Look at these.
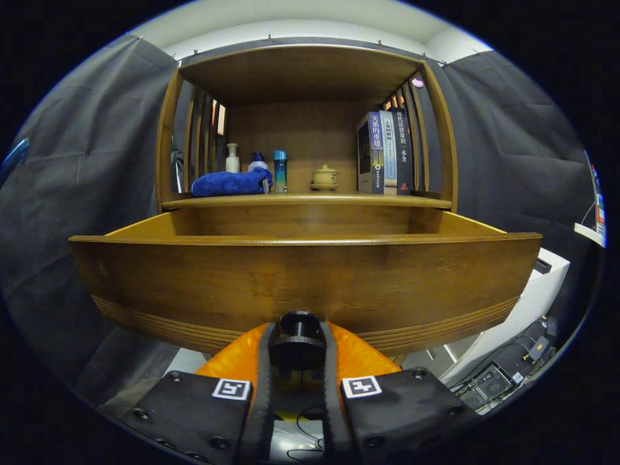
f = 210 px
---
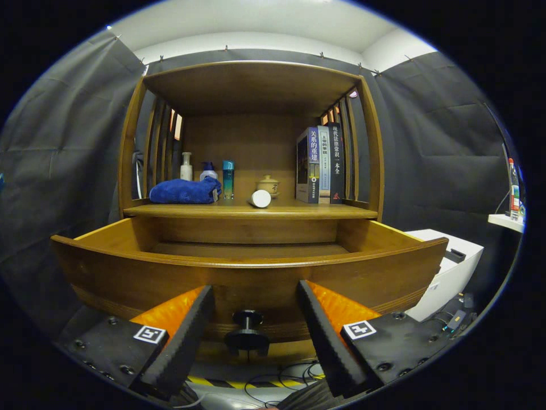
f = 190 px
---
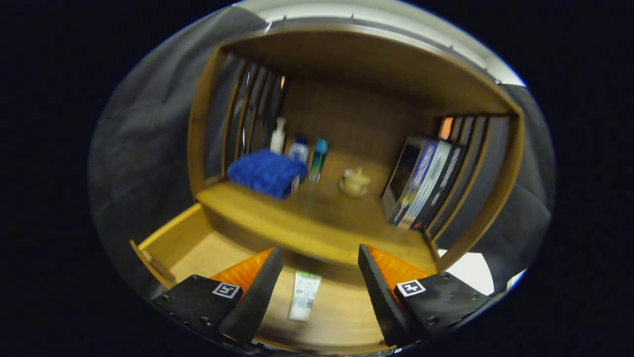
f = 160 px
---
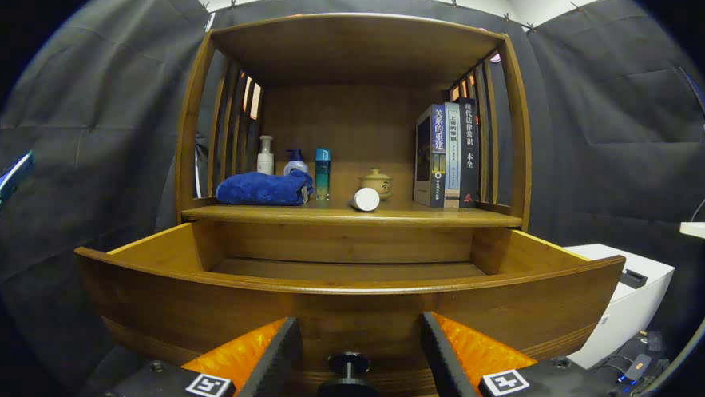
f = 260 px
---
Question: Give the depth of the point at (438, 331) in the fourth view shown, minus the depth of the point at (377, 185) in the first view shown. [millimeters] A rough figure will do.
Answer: -392mm

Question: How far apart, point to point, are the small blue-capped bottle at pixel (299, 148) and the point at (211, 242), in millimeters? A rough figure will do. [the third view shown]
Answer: about 421mm

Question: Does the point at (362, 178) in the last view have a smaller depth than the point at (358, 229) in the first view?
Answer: no

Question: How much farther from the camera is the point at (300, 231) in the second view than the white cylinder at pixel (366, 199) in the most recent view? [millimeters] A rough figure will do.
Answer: 80mm

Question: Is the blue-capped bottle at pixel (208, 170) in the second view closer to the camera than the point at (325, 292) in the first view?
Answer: no

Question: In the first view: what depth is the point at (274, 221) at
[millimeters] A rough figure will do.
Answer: about 420mm

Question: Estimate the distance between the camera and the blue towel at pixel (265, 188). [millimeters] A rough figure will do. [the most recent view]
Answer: about 488mm

